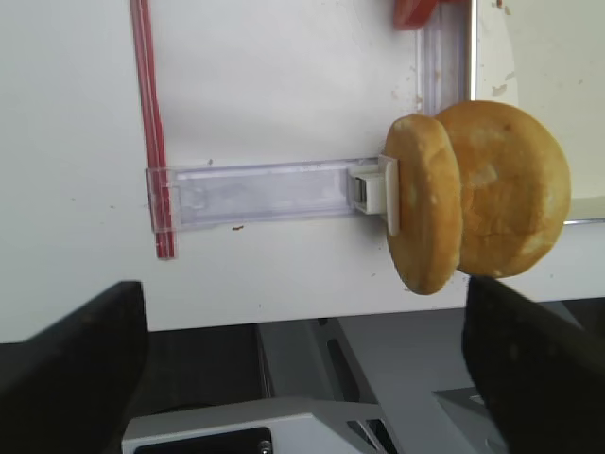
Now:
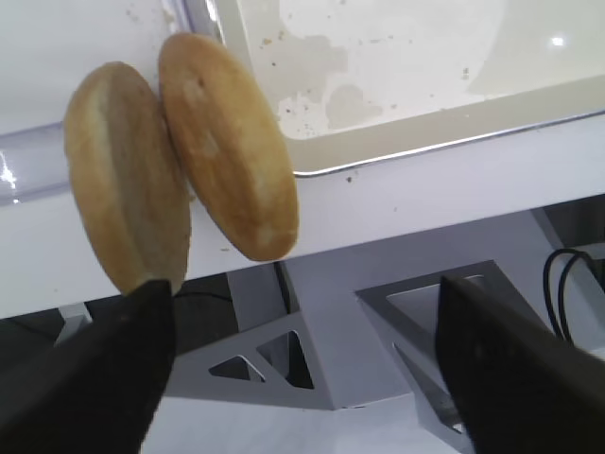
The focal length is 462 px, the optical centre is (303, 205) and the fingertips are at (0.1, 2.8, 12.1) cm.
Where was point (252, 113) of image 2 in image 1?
[551, 148]
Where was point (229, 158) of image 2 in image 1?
[515, 182]
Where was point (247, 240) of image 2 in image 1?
[498, 253]
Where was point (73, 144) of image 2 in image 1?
[430, 150]
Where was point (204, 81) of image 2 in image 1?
[512, 126]
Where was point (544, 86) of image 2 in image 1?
out of view
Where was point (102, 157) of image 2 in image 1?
[454, 160]
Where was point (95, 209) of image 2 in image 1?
[447, 197]
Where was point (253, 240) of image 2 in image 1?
[515, 250]
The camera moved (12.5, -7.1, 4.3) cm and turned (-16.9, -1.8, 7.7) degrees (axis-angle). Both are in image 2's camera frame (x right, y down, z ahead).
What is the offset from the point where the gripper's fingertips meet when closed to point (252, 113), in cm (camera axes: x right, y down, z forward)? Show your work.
Same point in image 1: (551, 148)
Lens distortion: small
Corrected for the turn = (551, 148) rotated by (16.9, 1.8, -7.7) degrees = (575, -42)
Shift in x = 575 - 252 = 323 px
Pixels from centre = 575 - 303 = 272 px
Depth = (focal length · move right - pixels from centre · move ahead) / shift = (462 · 12.5 - 272 · 4.3) / 323 = (5775 - 1169.6) / 323 = 4605.4 / 323 = 14.3 cm
Right of the camera = (x - centre x) · depth / focal length = (252 - 303) · 14.3 / 462 = -1.6 cm
Down from the camera = (y - centre y) · depth / focal length = (113 - 205) · 14.3 / 462 = -2.8 cm
From the fingertips = (right, down, depth) - fingertips = (-1.6, -2.8, 14.3) - (0.1, 2.8, 12.1) = (-1.7, -5.6, 2.2) cm
Would closing now pinch that exact spot? no
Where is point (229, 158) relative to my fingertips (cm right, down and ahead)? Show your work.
Same point in image 1: (515, 182)
Lens distortion: small
Corrected for the turn = (515, 182) rotated by (16.9, 1.8, -7.7) degrees = (534, 5)
Shift in x = 534 - 229 = 305 px
Pixels from centre = 534 - 303 = 231 px
Depth = (focal length · move right - pixels from centre · move ahead) / shift = (462 · 12.5 - 231 · 4.3) / 305 = (5775 - 993.3) / 305 = 4781.7 / 305 = 15.7 cm
Right of the camera = (x - centre x) · depth / focal length = (229 - 303) · 15.7 / 462 = -2.5 cm
Down from the camera = (y - centre y) · depth / focal length = (158 - 205) · 15.7 / 462 = -1.6 cm
From the fingertips = (right, down, depth) - fingertips = (-2.5, -1.6, 15.7) - (0.1, 2.8, 12.1) = (-2.6, -4.4, 3.6) cm
Would closing now pinch that exact spot? no
